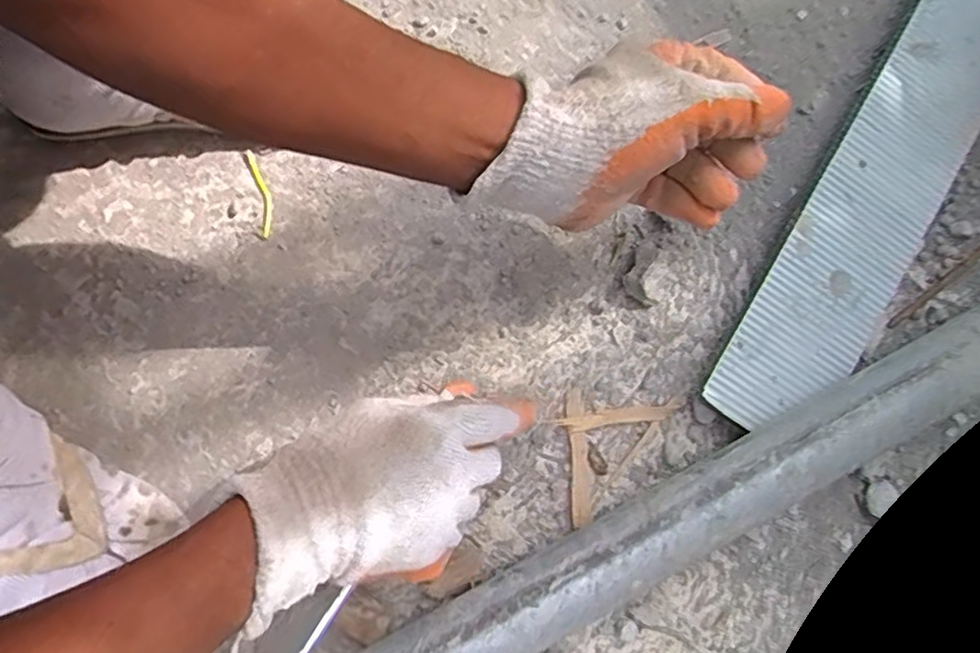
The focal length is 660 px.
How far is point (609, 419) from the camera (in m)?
0.448
